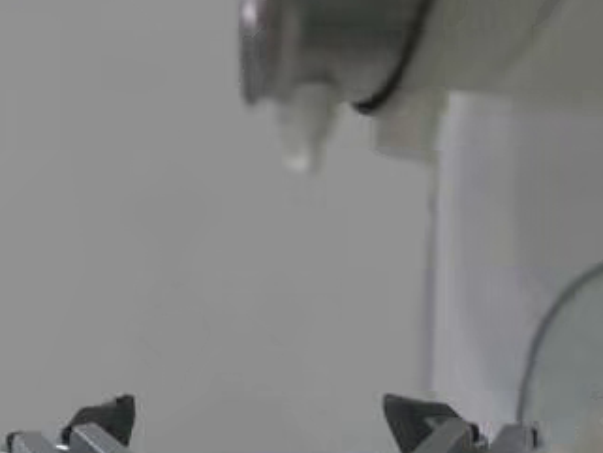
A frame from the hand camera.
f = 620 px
[request] Measure the straight-line distance from the steamer at pixel (344, 4) to pixel (186, 258).
[reply] 416mm
[request] Measure the straight-line distance from pixel (130, 87) to pixel (361, 384).
[reply] 400mm
[request] Measure the straight-line distance from pixel (511, 0) to pixel (115, 149).
[reply] 446mm
[request] Measure the straight-line distance from pixel (517, 64) to pixel (483, 32).
[reply] 37mm
[request] does the steamer at pixel (344, 4) exceed 620mm in distance from the camera
(yes/no)
[reply] no
[request] Estimate how far from the lens pixel (115, 149) is.
[reply] 625mm
